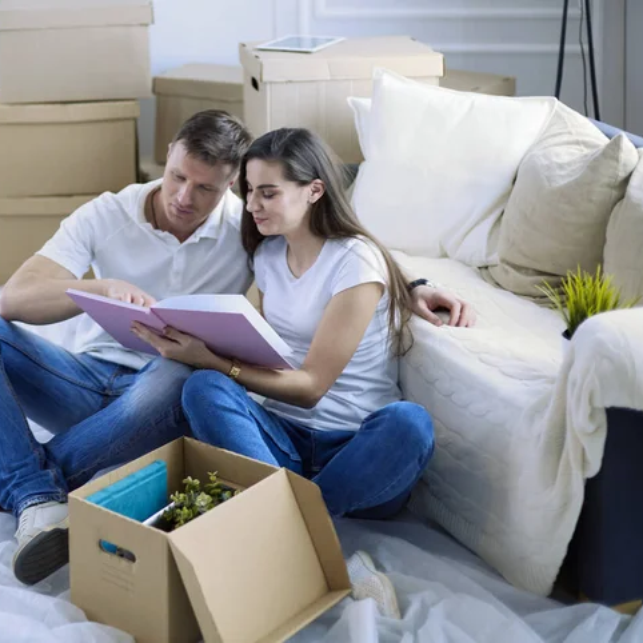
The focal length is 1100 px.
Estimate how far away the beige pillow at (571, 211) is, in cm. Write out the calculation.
Edges: (587, 118), (523, 296)
Real size: about 35.8 cm
Size in the image = sqrt((587 - 523)^2 + (296 - 118)^2) = 189 px
Distance = focal length * real size / size in the image = 1100 * 35.8 / 189 = 208.4 cm
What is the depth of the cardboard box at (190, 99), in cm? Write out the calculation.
Edges: (163, 72), (163, 163)
Real size: about 29.5 cm
Size in the image = 163 - 72 = 91 px
Distance = focal length * real size / size in the image = 1100 * 29.5 / 91 = 356.6 cm
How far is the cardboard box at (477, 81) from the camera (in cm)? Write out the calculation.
Edges: (440, 78), (516, 87)
Real size: about 22.1 cm
Size in the image = sqrt((516 - 440)^2 + (87 - 78)^2) = 77 px
Distance = focal length * real size / size in the image = 1100 * 22.1 / 77 = 315.7 cm
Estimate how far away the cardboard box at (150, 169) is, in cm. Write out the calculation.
Edges: (139, 167), (164, 167)
Real size: about 8.1 cm
Size in the image = 164 - 139 = 25 px
Distance = focal length * real size / size in the image = 1100 * 8.1 / 25 = 356.4 cm
